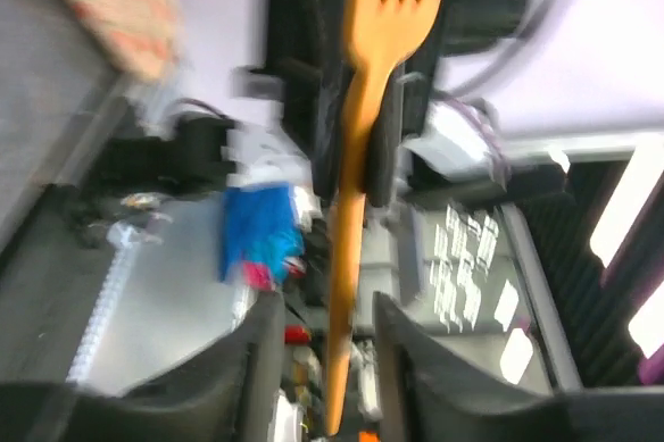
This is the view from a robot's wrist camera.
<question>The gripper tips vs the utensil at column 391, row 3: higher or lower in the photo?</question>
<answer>The gripper tips are lower in the photo.</answer>
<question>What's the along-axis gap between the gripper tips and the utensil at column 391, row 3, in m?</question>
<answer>Around 0.024 m to go.</answer>
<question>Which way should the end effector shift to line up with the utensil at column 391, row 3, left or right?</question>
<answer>Confirmed: right.</answer>
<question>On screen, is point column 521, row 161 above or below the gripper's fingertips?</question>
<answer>In the picture, point column 521, row 161 is above the gripper's fingertips.</answer>
